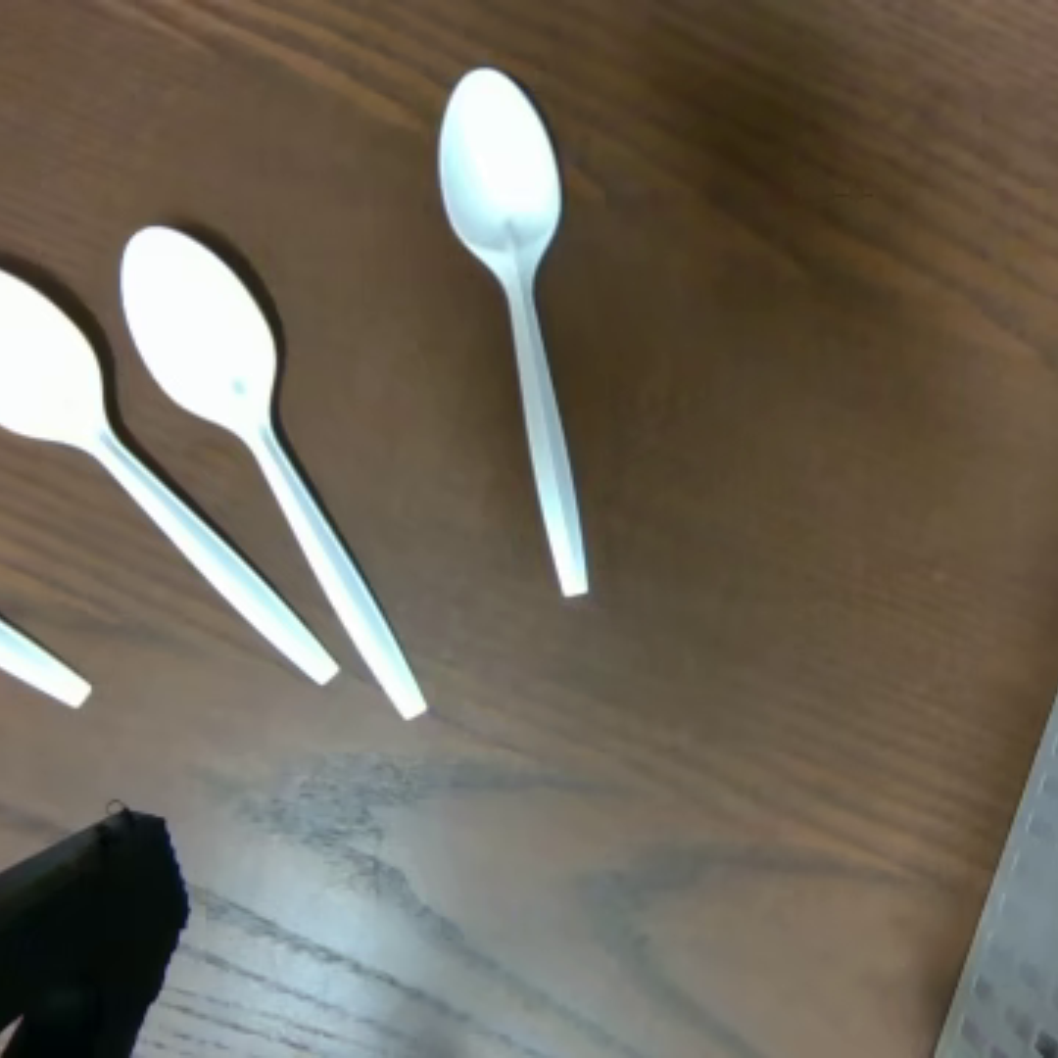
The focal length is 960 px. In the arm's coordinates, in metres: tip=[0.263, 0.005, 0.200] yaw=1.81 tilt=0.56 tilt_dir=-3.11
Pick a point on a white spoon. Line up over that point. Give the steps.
White spoon: at (13, 354)
Going straight down, the gripper lands at: (523, 693)
Offset right in the image ≈ -0.156 m
Offset up in the image ≈ 0.102 m
Image right, in the arm's axes = (cos(yaw), sin(yaw)) = (cos(1.81), sin(1.81)) = (-0.237, 0.972)
Image up, in the arm's axes = (-sin(yaw), cos(yaw)) = (-0.972, -0.237)
Move = offset right * image right + offset up * image up = -0.156 * (-0.237, 0.972) + 0.102 * (-0.972, -0.237) = (-0.062, -0.176) m
Target = tip + move = (0.263, 0.005) + (-0.062, -0.176) = (0.201, -0.171) m
Length of the move = sqrt((-0.062)^2 + (-0.176)^2) = 0.187 m
Lined up already (within 0.02 m)? 0.187 >= 0.02, so no
